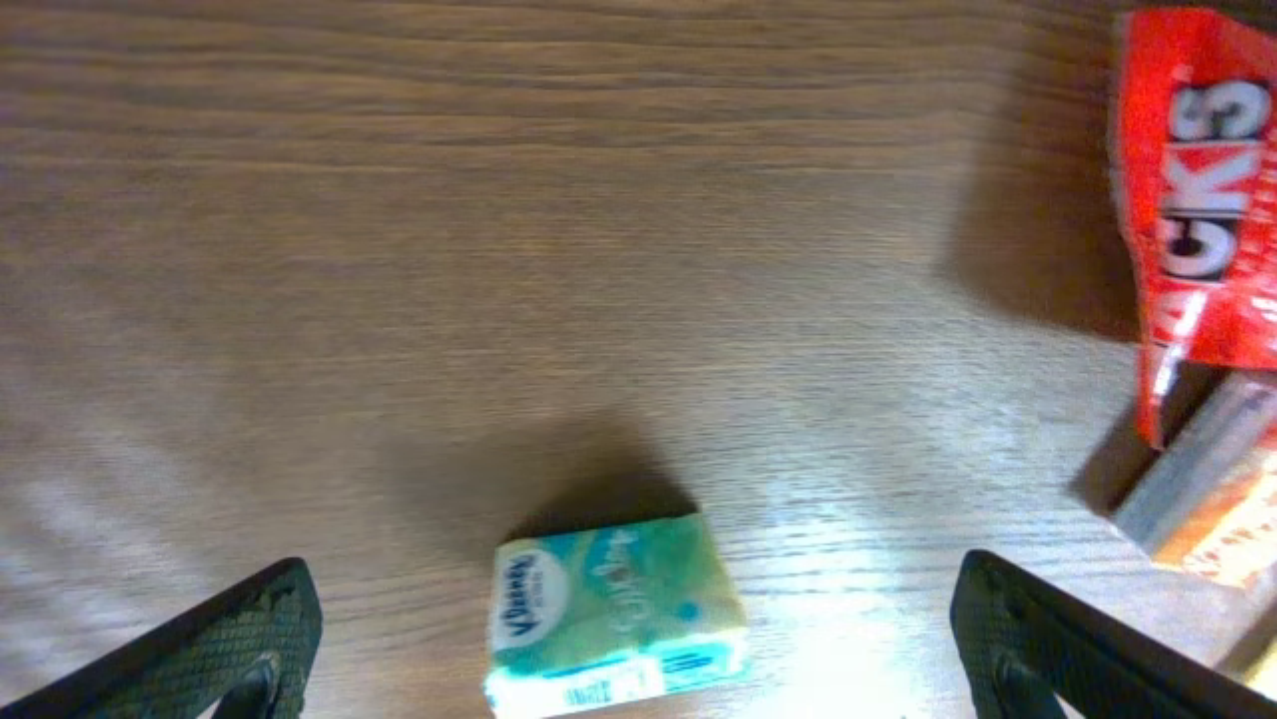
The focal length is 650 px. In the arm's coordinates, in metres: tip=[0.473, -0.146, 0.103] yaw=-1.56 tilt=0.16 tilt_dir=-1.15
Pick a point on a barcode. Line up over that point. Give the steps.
Barcode: pixel (595, 690)
Going straight down, the gripper lands at: (584, 333)
Gap right in the picture ≈ -0.003 m
Gap up in the picture ≈ -0.088 m
Picture right, in the arm's axes = (cos(yaw), sin(yaw)) = (cos(-1.56), sin(-1.56)) = (0.011, -1.000)
Picture up, in the arm's axes = (-sin(yaw), cos(yaw)) = (1.000, 0.011)
Move = gap right × picture right + gap up × picture up = -0.003 × (0.011, -1.000) + (-0.088) × (1.000, 0.011) = (-0.088, 0.002) m
Goal = tip + move = (0.473, -0.146) + (-0.088, 0.002) = (0.385, -0.144) m
Length of the move = √((-0.088)² + 0.002²) = 0.088 m
Already lined up (within 0.02 m)? 0.088 ≥ 0.02, so no
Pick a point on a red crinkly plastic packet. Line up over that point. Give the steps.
Red crinkly plastic packet: pixel (1190, 136)
Going straight down, the gripper lands at: (584, 333)
Gap right in the picture ≈ 0.162 m
Gap up in the picture ≈ 0.058 m
Picture right, in the arm's axes = (cos(yaw), sin(yaw)) = (cos(-1.56), sin(-1.56)) = (0.011, -1.000)
Picture up, in the arm's axes = (-sin(yaw), cos(yaw)) = (1.000, 0.011)
Move = gap right × picture right + gap up × picture up = 0.162 × (0.011, -1.000) + 0.058 × (1.000, 0.011) = (0.060, -0.161) m
Goal = tip + move = (0.473, -0.146) + (0.060, -0.161) = (0.533, -0.307) m
Length of the move = √(0.060² + (-0.161)²) = 0.172 m
Already lined up (within 0.02 m)? 0.172 ≥ 0.02, so no
